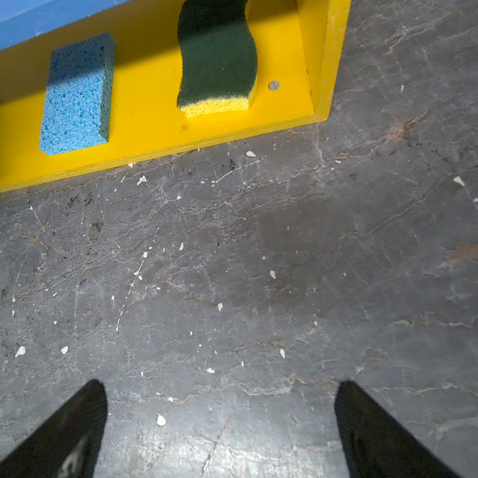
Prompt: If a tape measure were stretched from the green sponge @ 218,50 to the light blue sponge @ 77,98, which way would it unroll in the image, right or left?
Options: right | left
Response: left

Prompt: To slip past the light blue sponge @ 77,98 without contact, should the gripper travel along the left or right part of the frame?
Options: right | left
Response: right

